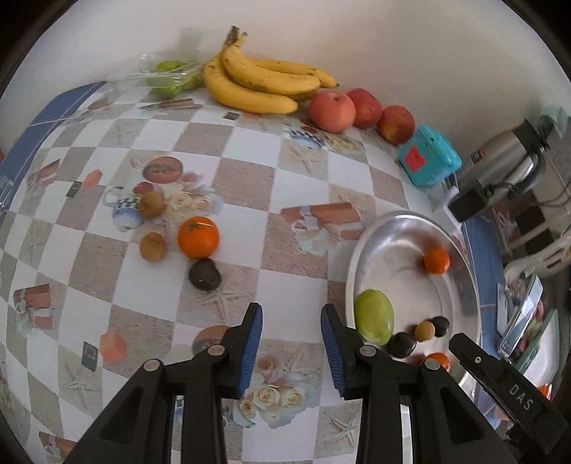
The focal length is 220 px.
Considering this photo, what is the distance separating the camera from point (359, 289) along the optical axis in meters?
0.21

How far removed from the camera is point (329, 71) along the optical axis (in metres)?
0.31

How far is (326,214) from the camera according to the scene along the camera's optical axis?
238 millimetres

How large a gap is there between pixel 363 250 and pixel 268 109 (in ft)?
0.78

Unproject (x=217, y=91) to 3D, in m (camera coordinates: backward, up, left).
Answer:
(-0.248, 0.237, 0.106)

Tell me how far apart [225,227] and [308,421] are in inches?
7.75

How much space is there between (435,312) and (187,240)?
0.29 meters

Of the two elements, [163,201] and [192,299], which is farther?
[163,201]

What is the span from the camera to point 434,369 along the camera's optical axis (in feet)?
0.19

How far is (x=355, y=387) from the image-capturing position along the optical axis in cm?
6.2

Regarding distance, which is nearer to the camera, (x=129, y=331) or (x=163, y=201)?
(x=129, y=331)

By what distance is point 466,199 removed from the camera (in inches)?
9.53

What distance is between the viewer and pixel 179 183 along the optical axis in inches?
8.12

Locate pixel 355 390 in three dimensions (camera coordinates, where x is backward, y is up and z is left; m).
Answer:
(-0.063, -0.048, -0.023)

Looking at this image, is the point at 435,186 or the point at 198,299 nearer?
the point at 198,299

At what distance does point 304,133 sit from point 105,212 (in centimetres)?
27.7

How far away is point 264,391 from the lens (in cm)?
15.4
